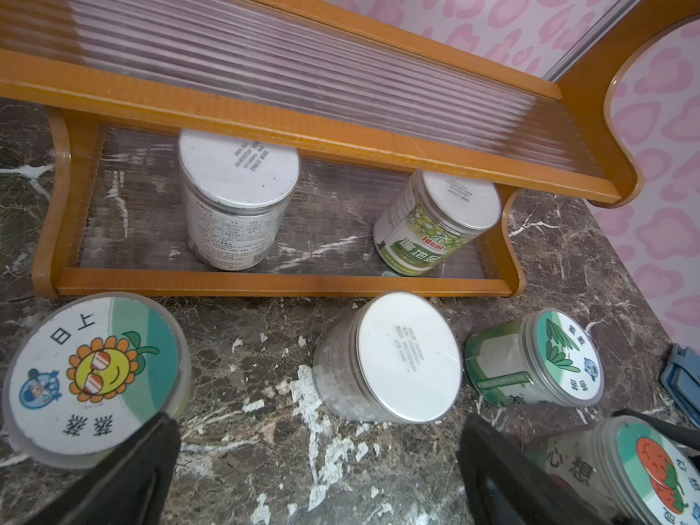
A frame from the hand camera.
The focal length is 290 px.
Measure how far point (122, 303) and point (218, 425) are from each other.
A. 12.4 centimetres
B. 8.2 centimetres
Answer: A
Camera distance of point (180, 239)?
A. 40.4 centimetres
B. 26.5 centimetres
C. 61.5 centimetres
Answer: B
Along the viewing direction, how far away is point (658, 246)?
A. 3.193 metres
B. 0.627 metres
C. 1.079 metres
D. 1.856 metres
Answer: B
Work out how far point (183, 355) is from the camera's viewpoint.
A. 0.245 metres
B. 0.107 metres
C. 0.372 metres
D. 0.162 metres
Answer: D
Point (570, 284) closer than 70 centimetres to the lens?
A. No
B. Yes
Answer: B
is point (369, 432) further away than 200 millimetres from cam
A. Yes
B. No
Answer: A
